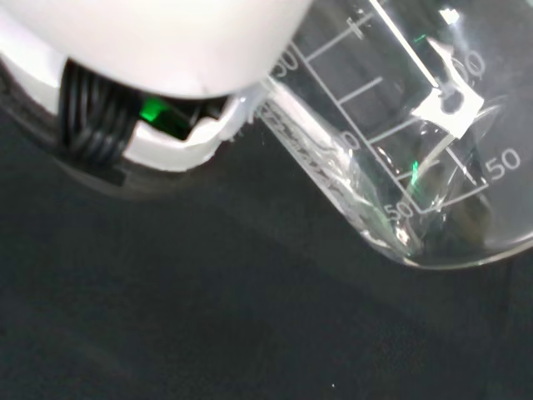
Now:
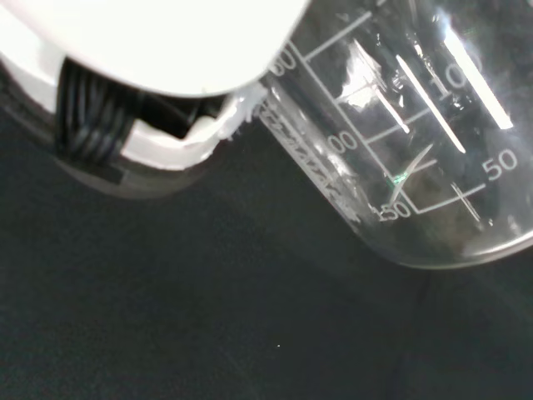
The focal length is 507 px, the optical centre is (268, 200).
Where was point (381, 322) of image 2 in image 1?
[459, 347]
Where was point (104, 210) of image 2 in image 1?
[134, 242]
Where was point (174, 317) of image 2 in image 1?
[217, 351]
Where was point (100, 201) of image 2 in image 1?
[129, 233]
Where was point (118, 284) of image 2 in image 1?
[154, 319]
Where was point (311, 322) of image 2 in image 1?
[375, 351]
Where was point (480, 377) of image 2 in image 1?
out of view
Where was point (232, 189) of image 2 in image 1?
[267, 211]
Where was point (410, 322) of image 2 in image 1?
[496, 345]
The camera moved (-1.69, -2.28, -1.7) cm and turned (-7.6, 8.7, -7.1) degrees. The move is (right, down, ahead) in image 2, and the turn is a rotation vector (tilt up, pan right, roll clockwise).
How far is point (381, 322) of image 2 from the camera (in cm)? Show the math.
In image 1: (459, 347)
Lens distortion: small
With the camera's turn undone = (459, 347) rotated by (7.6, -8.7, 7.1) degrees = (357, 288)
Shift in y = 288 - 322 = -34 px
Pixels from centre = 288 - 200 = 88 px
Depth = (focal length * move down - pixels from centre * move ahead) / shift = (507 * (-2.28) - 88 * (-1.7)) / (-34) = (-1155.96 - (-149.6)) / (-34) = -1006.36 / (-34) = 29.6 cm
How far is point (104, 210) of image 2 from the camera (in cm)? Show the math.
In image 1: (134, 242)
Lens distortion: small
With the camera's turn undone = (134, 242) rotated by (7.6, -8.7, 7.1) degrees = (47, 152)
Shift in y = 152 - 210 = -58 px
Pixels from centre = 152 - 200 = -48 px
Depth = (focal length * move down - pixels from centre * move ahead) / shift = (507 * (-2.28) - (-48) * (-1.7)) / (-58) = (-1155.96 - 81.6) / (-58) = -1237.56 / (-58) = 21.3 cm
